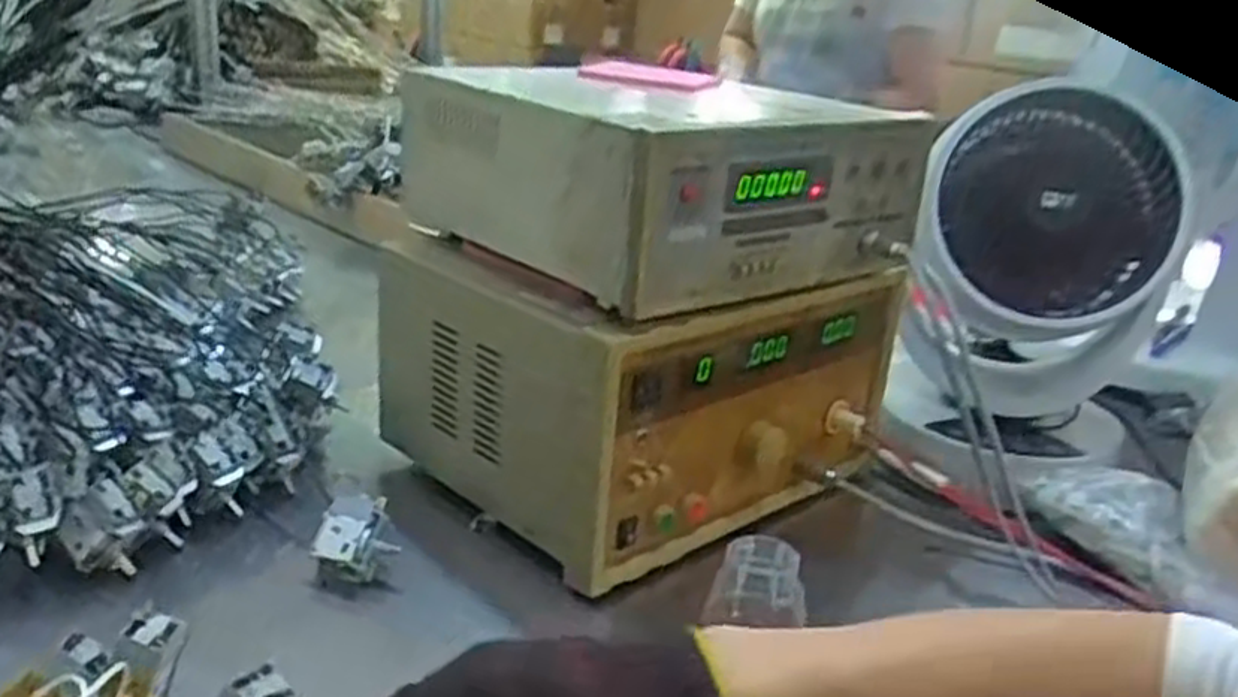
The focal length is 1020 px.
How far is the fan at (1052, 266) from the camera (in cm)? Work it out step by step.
Endpoints: (1056, 78), (1056, 459)
Actual size ≈ 30.4 cm
Size in pixels = 459 - 78 = 381 px
Depth = focal length * actual size / size in pixels = 1020 * 30.4 / 381 = 81.4 cm
